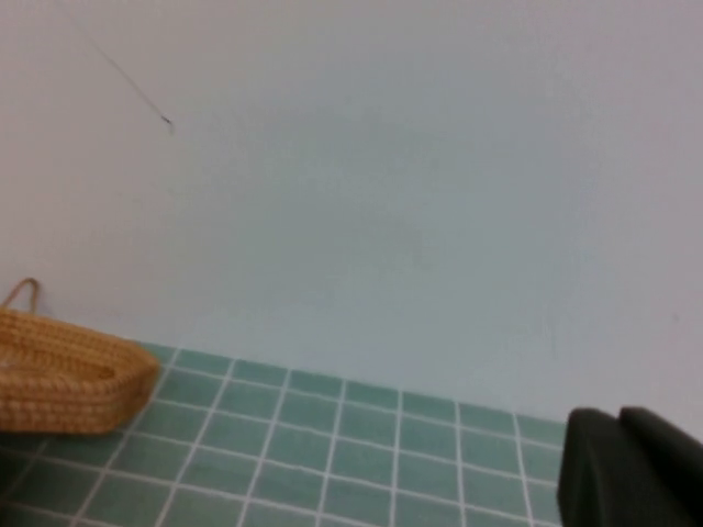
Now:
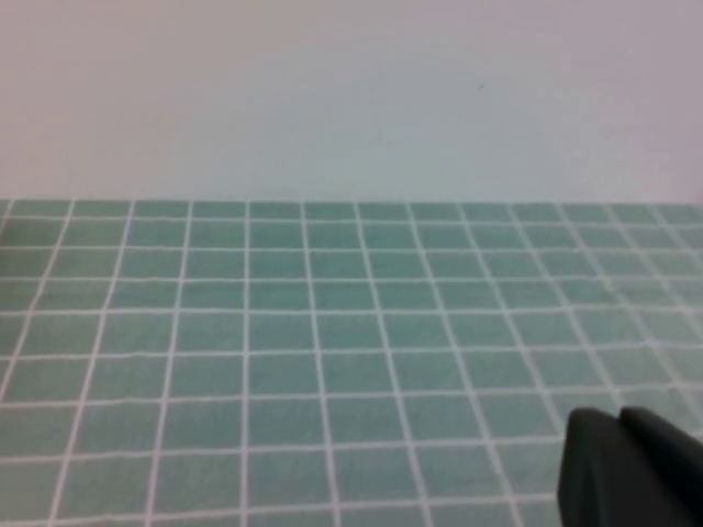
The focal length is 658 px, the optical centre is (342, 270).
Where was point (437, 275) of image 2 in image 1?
hidden
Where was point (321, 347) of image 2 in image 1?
out of view
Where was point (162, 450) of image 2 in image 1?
out of view
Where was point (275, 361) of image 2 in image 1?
out of view
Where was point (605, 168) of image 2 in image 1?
out of view
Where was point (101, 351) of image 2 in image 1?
out of view
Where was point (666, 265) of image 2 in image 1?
out of view
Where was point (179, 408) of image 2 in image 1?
out of view
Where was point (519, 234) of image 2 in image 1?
hidden
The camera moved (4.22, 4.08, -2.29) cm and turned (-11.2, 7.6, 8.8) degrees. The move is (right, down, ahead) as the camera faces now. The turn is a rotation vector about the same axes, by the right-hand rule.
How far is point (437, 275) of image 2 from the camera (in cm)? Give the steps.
Same point in image 1: hidden, so can't triangulate
Depth by eye ~ 48.1 cm
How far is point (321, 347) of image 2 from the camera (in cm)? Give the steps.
Same point in image 1: out of view, so can't triangulate
Depth by eye ~ 41.3 cm
